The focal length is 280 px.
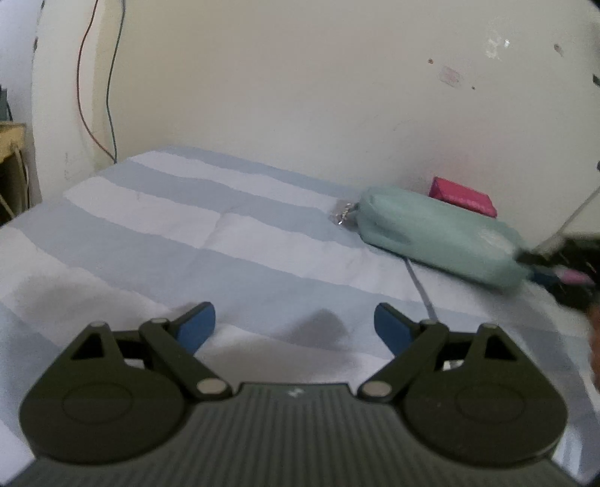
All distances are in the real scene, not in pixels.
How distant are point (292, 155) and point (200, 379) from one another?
0.373 metres

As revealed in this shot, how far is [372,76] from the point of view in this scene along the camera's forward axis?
0.320m

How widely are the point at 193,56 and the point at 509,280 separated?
0.506m

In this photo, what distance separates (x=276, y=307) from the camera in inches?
6.86

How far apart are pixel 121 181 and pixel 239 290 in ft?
0.684

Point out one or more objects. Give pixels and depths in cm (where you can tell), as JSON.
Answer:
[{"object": "mint-green zip pouch", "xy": [439, 232], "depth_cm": 24.9}, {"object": "magenta box", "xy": [463, 197], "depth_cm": 32.8}, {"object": "wooden shelf", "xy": [11, 165]}, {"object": "blue-and-white striped bedsheet", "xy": [188, 232], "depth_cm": 21.8}]

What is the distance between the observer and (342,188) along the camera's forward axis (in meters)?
0.380

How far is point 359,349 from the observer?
0.159 meters

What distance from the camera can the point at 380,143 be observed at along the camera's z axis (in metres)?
0.369

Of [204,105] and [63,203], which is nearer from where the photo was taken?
[63,203]

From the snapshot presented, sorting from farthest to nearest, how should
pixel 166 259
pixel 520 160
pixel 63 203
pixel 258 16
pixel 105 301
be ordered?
pixel 520 160
pixel 258 16
pixel 63 203
pixel 166 259
pixel 105 301

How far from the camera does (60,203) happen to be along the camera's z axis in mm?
207

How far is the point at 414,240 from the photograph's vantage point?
254 mm

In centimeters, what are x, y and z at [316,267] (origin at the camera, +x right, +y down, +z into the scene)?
(1.6, 1.7, 21.7)

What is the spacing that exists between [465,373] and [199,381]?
0.069m

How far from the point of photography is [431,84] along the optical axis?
12.23 inches

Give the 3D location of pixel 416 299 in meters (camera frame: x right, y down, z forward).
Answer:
(0.098, 0.044, 0.211)

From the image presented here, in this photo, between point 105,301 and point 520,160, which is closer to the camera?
point 105,301
